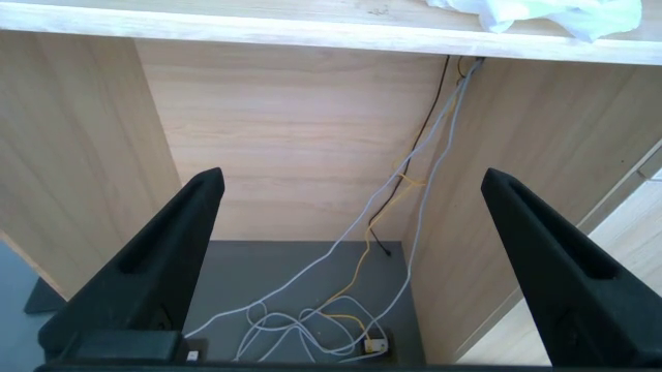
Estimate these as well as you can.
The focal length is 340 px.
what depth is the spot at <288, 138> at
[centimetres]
It's roughly 94.9 cm from the lens.
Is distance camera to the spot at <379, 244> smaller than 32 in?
nope
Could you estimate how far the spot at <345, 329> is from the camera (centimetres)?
Somewhere near 109.3 cm.
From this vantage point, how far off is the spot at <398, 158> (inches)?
Looks like 40.0 in.
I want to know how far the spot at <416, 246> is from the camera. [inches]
Close to 45.0 in.
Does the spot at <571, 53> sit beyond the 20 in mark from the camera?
nope
